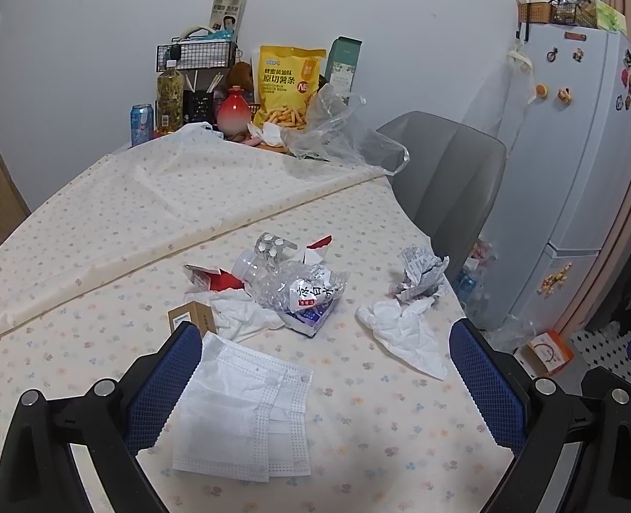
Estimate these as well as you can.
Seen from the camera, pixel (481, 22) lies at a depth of 86.3 cm.
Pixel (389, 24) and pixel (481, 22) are 42.7 cm apart.
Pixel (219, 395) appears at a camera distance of 20.5 cm.
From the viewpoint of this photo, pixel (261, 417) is 20.8 cm away.
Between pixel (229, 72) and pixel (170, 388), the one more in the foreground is pixel (170, 388).
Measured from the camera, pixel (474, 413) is 23.1 cm away.
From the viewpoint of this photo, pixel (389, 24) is 88.3 cm away.
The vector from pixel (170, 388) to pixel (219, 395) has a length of 13.9 cm.
